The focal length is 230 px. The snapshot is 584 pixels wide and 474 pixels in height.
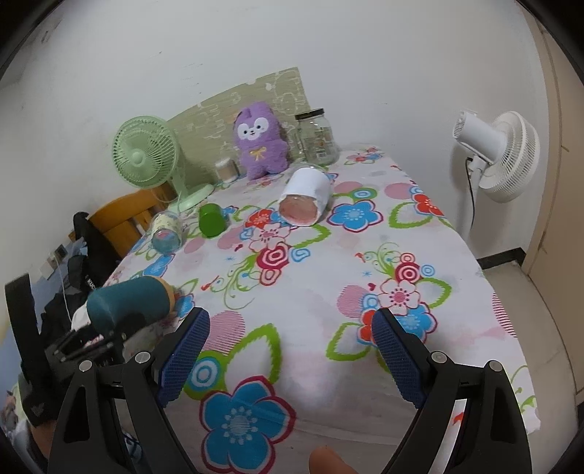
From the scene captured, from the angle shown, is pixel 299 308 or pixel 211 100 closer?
pixel 299 308

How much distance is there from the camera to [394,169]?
404 mm

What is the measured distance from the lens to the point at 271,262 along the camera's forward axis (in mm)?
286

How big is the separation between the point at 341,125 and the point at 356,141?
6.6cm

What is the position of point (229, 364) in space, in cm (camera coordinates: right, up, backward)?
(-5.7, -10.7, -18.5)

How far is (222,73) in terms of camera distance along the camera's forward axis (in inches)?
19.60

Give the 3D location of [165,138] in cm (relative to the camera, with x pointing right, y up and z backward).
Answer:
(-32.1, 28.7, -46.3)

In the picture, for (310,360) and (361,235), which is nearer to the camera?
(310,360)

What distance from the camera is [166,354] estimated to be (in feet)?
0.23

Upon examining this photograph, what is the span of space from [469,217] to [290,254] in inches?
25.56

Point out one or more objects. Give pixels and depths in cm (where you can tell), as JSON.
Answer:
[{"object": "white standing fan", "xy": [499, 157]}, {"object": "table", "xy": [457, 256], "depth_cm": 19.4}, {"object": "white cup", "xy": [305, 201], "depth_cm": 30.4}]

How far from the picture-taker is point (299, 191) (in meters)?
0.30

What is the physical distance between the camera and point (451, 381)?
0.172 ft

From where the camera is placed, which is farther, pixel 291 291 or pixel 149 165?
pixel 149 165

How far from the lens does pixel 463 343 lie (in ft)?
0.42

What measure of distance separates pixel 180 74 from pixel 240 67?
0.20 m

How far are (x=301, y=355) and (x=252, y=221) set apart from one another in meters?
0.28

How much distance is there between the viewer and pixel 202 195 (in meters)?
0.63
